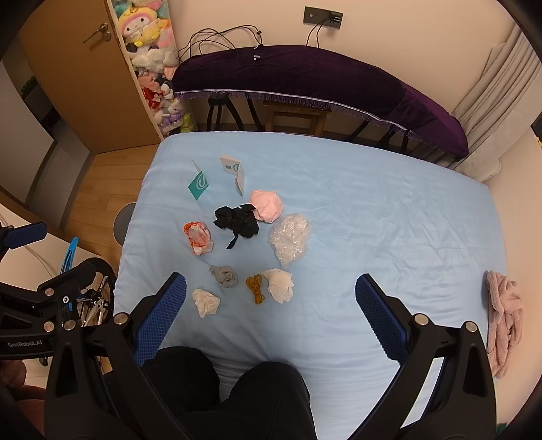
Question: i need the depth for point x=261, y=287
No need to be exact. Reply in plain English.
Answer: It's about 0.52 m away.

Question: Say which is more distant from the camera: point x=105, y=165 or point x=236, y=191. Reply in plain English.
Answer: Point x=105, y=165, I'd say.

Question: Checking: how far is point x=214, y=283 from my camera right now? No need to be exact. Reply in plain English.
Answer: Depth: 0.51 m.

